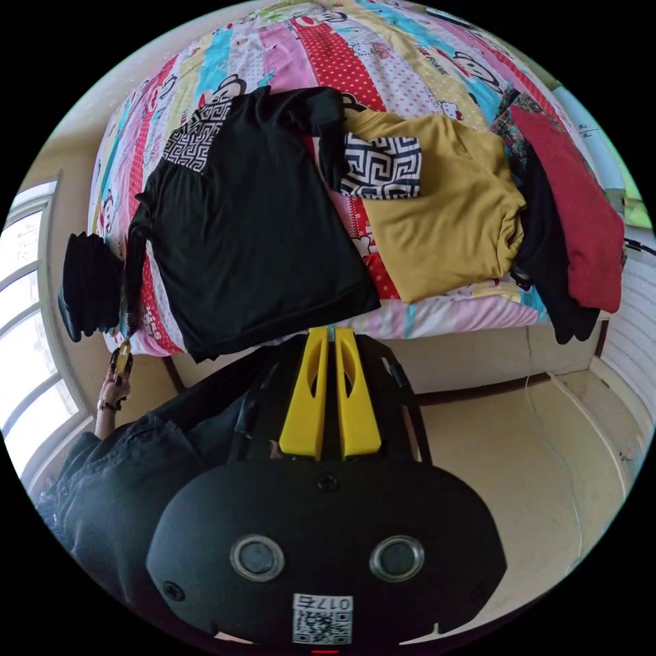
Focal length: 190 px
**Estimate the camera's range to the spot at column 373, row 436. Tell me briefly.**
I'd estimate 0.061 m.

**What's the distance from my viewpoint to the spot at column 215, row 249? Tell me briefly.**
The depth is 0.336 m.

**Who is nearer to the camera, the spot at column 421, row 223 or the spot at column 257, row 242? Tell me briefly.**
The spot at column 421, row 223, it seems.

